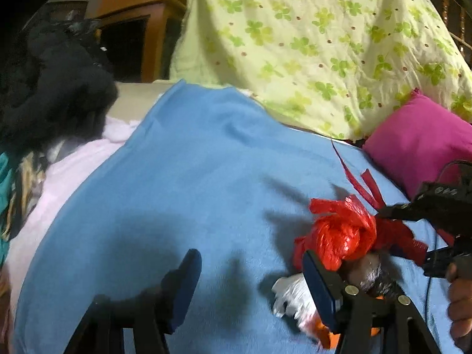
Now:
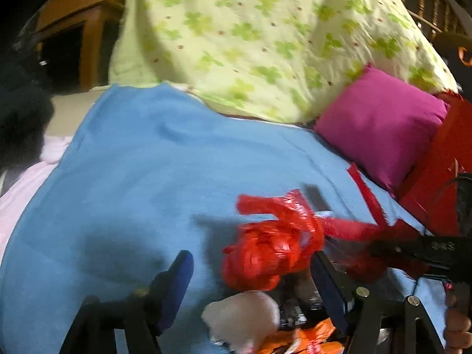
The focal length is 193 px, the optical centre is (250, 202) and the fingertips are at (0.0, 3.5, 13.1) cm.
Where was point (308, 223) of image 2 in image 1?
[364, 221]
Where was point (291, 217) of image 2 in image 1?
[350, 216]
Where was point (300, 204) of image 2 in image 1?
[357, 206]
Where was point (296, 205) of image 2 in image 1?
[354, 207]
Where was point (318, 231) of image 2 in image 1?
[372, 227]
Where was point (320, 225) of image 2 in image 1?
[373, 222]
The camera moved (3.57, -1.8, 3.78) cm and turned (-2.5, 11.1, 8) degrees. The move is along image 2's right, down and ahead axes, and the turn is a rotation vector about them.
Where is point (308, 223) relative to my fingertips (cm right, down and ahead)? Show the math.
Same point in image 1: (364, 221)
Lens distortion: significant, but it mostly cancels in the depth
With the camera's turn undone = (364, 221) rotated by (2.5, -11.1, -8) degrees = (319, 199)
Disparity in y = 199 - 223 = -24 px
Pixels from centre = 199 - 202 = -3 px
Depth = (focal length * move down - pixels from centre * move ahead) / disparity = (193 * (-1.8) - (-3) * 3.78) / (-24) = (-347.4 - (-11.34)) / (-24) = -336.06 / (-24) = 14.0 cm
Right of the camera ≈ 4.4 cm
Down from the camera ≈ 1.6 cm
Offset = (right, down, depth) - fingertips = (4.4, 1.6, 14.0) - (0.0, 3.5, 13.1) = (4.4, -1.9, 0.9) cm
Between the fingers? maybe
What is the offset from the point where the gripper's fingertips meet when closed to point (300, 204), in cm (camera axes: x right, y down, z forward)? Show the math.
Same point in image 1: (357, 206)
Lens distortion: too large to triangulate
Depth by eye ≈ 14.8 cm
Right of the camera ≈ 4.0 cm
Down from the camera ≈ 0.2 cm
Offset = (right, down, depth) - fingertips = (4.0, 0.2, 14.8) - (0.0, 3.5, 13.1) = (4.0, -3.3, 1.7) cm
Between the fingers? no
